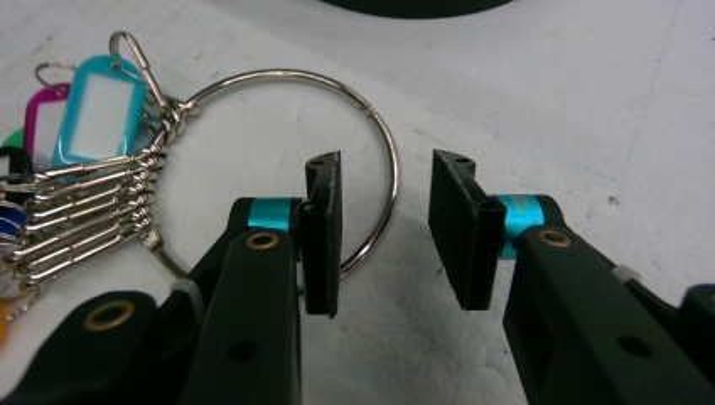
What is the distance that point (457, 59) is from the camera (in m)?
0.142

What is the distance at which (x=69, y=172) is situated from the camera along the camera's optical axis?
112 millimetres

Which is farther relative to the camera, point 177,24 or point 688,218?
point 177,24

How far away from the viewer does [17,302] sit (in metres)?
0.104

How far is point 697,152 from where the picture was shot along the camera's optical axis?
0.382 ft

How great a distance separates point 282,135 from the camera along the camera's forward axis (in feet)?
0.426

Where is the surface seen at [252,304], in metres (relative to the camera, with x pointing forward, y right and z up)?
(0.055, -0.016, -0.015)

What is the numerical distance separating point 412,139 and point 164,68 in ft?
0.349

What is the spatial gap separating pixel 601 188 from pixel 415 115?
0.063m

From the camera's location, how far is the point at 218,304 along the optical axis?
2.15 inches

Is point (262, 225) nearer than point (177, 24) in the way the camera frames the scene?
Yes

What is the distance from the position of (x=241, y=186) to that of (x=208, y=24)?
0.088 meters

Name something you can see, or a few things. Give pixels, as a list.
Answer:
- key ring (393,171)

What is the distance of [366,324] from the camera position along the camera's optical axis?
0.324ft

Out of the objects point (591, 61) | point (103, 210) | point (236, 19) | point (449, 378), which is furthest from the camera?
point (236, 19)

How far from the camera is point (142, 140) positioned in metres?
0.131

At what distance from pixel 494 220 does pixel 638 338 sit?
28mm

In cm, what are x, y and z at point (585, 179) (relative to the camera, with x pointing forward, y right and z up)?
(11.4, 7.2, 0.7)
